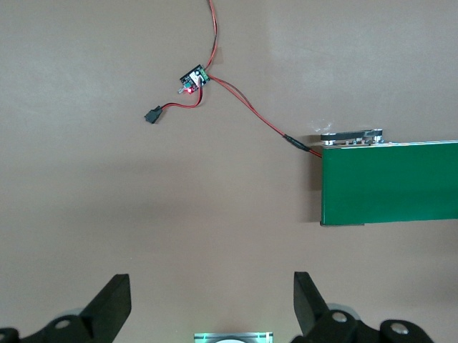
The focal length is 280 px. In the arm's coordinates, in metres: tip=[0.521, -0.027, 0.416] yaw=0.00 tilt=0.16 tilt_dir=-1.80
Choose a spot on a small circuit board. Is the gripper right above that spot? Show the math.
Small circuit board: at (196, 78)
Going straight down, the gripper lands at: (233, 154)
Offset right in the picture: about -0.068 m
Offset up in the picture: about 0.151 m
Picture right, in the arm's axes = (cos(yaw), sin(yaw)) = (cos(0.00), sin(0.00)) = (1.000, 0.000)
Picture up, in the arm's axes = (-sin(yaw), cos(yaw)) = (0.000, 1.000)
Move = offset right * picture right + offset up * picture up = -0.068 * (1.000, 0.000) + 0.151 * (0.000, 1.000) = (-0.068, 0.151) m
Goal = tip + move = (0.521, -0.027) + (-0.068, 0.151) = (0.453, 0.124) m
Distance to move = sqrt((-0.068)^2 + 0.151^2) = 0.166 m
Lined up (within 0.02 m)? 0.166 >= 0.02, so no
